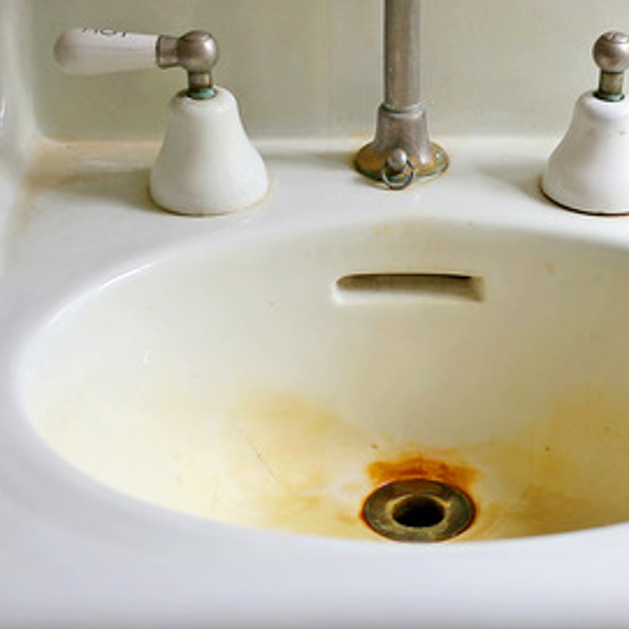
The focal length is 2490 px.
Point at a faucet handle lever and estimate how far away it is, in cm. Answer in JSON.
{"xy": [138, 54], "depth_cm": 126.0}
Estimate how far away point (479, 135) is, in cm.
135.9
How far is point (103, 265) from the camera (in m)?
1.235
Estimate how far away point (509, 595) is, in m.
1.016
